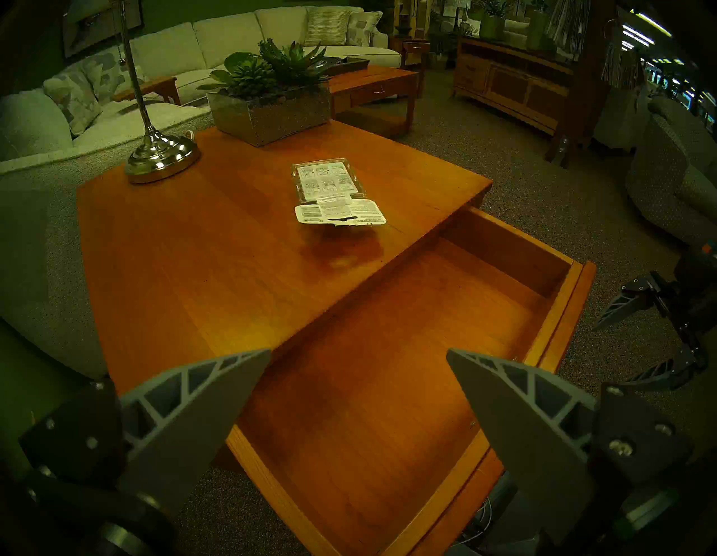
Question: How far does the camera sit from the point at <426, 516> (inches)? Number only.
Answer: 6.8

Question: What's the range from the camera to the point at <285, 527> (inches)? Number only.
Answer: 22.4

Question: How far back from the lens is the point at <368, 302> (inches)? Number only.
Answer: 15.5

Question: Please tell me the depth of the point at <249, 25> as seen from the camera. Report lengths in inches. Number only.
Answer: 83.8

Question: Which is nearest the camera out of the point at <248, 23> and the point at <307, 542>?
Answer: point at <307, 542>

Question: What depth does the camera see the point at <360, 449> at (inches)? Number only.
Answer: 10.6

